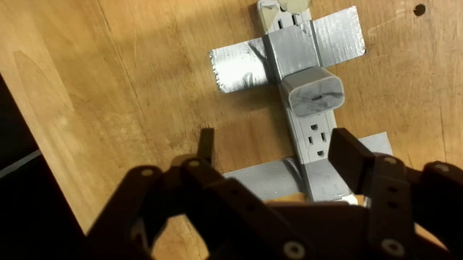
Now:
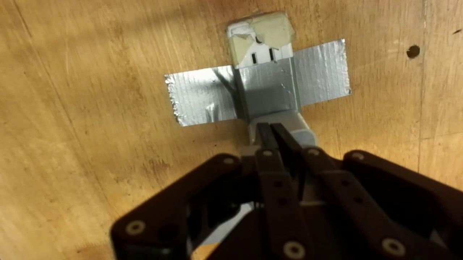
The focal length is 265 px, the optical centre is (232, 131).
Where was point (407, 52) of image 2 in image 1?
[414, 11]
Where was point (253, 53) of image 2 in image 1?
[279, 20]
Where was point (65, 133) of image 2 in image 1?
[132, 106]
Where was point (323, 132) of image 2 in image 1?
[346, 90]
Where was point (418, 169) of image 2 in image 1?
[441, 120]
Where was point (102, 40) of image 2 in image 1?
[161, 28]
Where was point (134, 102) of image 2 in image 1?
[185, 75]
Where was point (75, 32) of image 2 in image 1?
[141, 23]
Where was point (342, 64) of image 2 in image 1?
[356, 27]
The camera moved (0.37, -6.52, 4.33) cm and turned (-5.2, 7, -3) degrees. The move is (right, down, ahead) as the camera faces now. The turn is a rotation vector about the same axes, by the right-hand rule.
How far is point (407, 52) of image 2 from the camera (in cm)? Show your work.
In image 1: (414, 11)
Lens distortion: small
Without the rotation = (414, 11) rotated by (5.2, -7, 3) degrees = (383, 0)
Shift in y = 0 - 52 = -52 px
Pixels from centre = 0 - 131 = -131 px
Depth = (focal length × move down - pixels from centre × move ahead) / shift = (265 × (-6.52) - (-131) × 4.33) / (-52) = (-1727.8 - (-567.23)) / (-52) = -1160.57 / (-52) = 22.3 cm
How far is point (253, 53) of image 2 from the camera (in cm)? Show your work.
In image 1: (279, 20)
Lens distortion: small
Without the rotation = (279, 20) rotated by (5.2, -7, 3) degrees = (254, -6)
Shift in y = -6 - 53 = -59 px
Pixels from centre = -6 - 131 = -137 px
Depth = (focal length × move down - pixels from centre × move ahead) / shift = (265 × (-6.52) - (-137) × 4.33) / (-59) = (-1727.8 - (-593.21)) / (-59) = -1134.59 / (-59) = 19.2 cm
